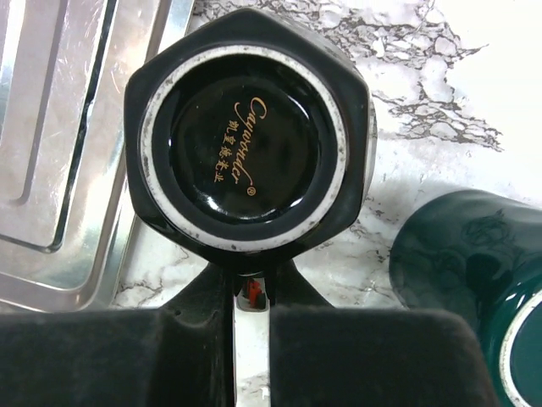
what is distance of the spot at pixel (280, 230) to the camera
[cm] Looks like 8.0 cm.
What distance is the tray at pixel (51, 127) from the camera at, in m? Roughly 0.180 m.
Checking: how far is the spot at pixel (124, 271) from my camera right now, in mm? 201 mm or so.
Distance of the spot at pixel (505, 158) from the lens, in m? It's roughly 0.190 m from the lens.
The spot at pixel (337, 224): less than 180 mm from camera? Yes.
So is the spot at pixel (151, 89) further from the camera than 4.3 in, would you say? No.
